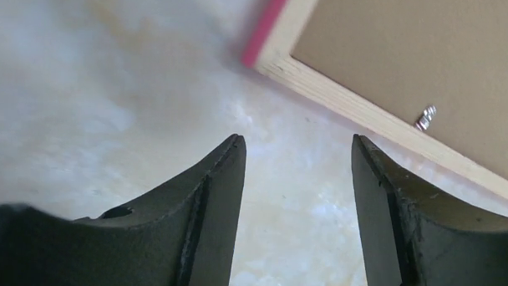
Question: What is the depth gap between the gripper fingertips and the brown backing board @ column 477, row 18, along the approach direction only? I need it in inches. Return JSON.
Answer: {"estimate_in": 4.6}

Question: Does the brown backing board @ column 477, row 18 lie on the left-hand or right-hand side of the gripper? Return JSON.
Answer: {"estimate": "right"}

